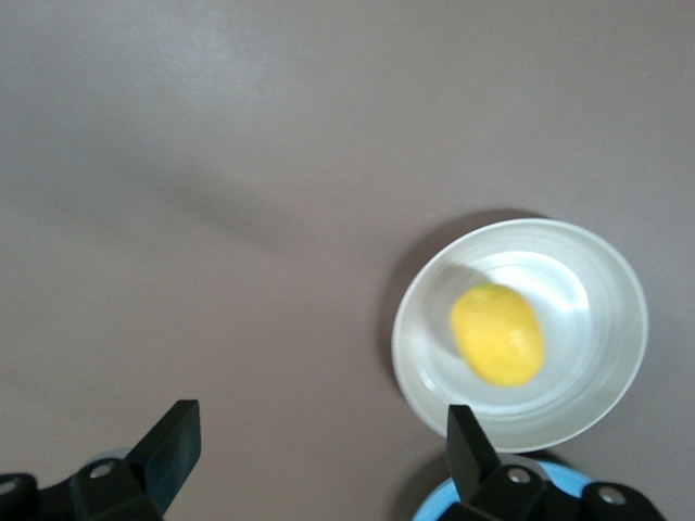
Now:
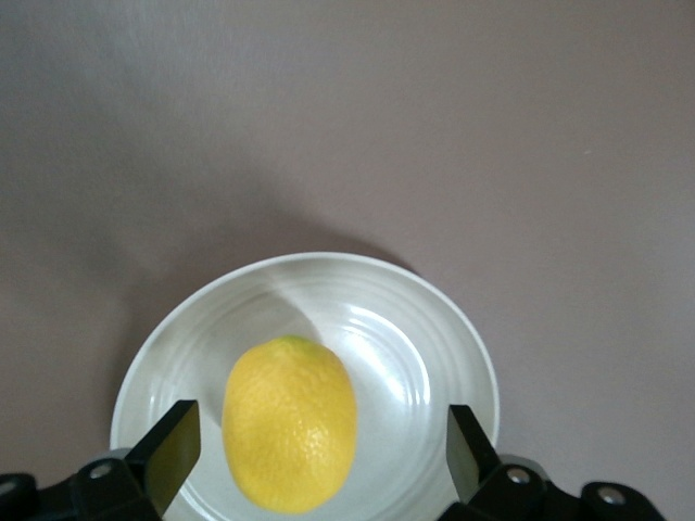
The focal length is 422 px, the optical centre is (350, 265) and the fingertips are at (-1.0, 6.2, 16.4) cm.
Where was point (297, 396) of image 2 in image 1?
[497, 316]
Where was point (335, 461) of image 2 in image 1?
[533, 346]
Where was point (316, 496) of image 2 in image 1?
[529, 369]
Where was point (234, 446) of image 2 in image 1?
[470, 354]
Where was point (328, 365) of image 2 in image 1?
[506, 294]
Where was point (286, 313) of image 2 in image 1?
[466, 272]
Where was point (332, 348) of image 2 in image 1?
[504, 283]
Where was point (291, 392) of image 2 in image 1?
[493, 315]
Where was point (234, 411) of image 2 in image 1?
[463, 335]
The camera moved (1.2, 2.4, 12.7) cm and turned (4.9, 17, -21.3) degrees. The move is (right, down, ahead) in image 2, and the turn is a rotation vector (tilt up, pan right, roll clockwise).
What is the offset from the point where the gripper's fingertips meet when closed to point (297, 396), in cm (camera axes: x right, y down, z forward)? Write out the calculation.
Match in image 1: (497, 316)
Lens distortion: small
Without the rotation = (497, 316) rotated by (-4.9, -17, 21.3) degrees = (337, 375)
Shift in x = 337 - 297 = 40 px
Pixels from centre = 337 - 350 = -13 px
Depth = (focal length × move right - pixels from centre × move ahead) / shift = (422 × 1.2 - (-13) × 12.7) / 40 = (506.4 - (-165.1)) / 40 = 671.5 / 40 = 16.8 cm
Right of the camera = (x - centre x) × depth / focal length = (297 - 350) × 16.8 / 422 = -2.1 cm
Down from the camera = (y - centre y) × depth / focal length = (396 - 265) × 16.8 / 422 = 5.2 cm
Offset = (right, down, depth) - fingertips = (-2.1, 5.2, 16.8) - (-1.0, 6.2, 16.4) = (-1.1, -1.0, 0.4) cm
Would closing now pinch that exact spot? yes
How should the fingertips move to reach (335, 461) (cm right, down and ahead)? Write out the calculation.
Match in image 1: (533, 346)
Lens distortion: small
Without the rotation = (533, 346) rotated by (-4.9, -17, 21.3) degrees = (357, 413)
Shift in y = 413 - 461 = -48 px
Pixels from centre = 413 - 265 = 148 px
Depth = (focal length × move down - pixels from centre × move ahead) / shift = (422 × 2.4 - 148 × 12.7) / (-48) = (1012.8 - 1879.6) / (-48) = -866.8 / (-48) = 18.1 cm
Right of the camera = (x - centre x) × depth / focal length = (335 - 350) × 18.1 / 422 = -0.6 cm
Down from the camera = (y - centre y) × depth / focal length = (461 - 265) × 18.1 / 422 = 8.4 cm
Offset = (right, down, depth) - fingertips = (-0.6, 8.4, 18.1) - (-1.0, 6.2, 16.4) = (0.4, 2.2, 1.7) cm
Would closing now pinch that exact spot? no
